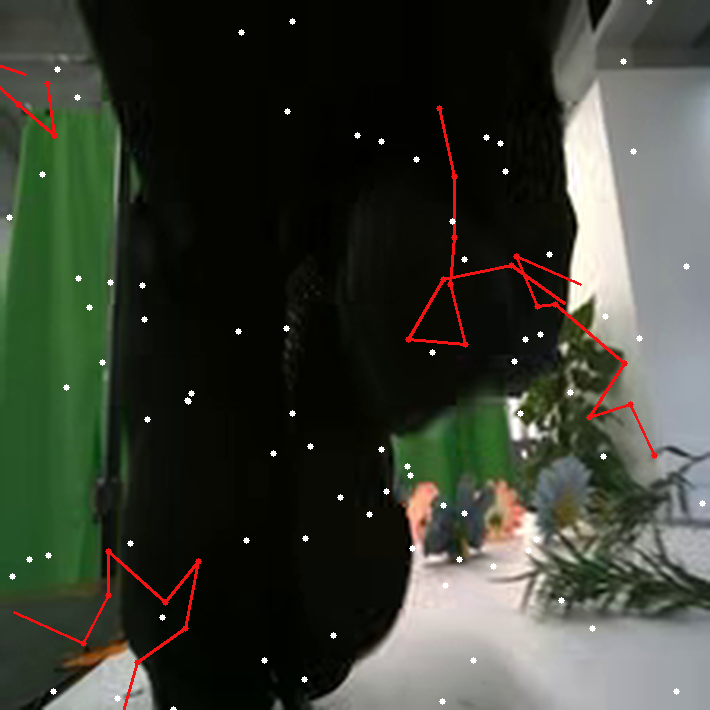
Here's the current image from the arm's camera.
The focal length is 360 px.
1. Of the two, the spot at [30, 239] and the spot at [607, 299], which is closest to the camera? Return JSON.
{"estimate": "spot at [30, 239]"}
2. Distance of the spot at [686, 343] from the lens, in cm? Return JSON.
{"estimate_cm": 245}
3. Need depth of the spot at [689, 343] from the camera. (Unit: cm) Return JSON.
{"estimate_cm": 245}
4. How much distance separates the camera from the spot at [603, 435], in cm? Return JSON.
{"estimate_cm": 264}
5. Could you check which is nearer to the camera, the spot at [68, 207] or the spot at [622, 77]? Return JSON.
{"estimate": "spot at [68, 207]"}
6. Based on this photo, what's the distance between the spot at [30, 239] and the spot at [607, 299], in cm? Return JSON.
{"estimate_cm": 342}
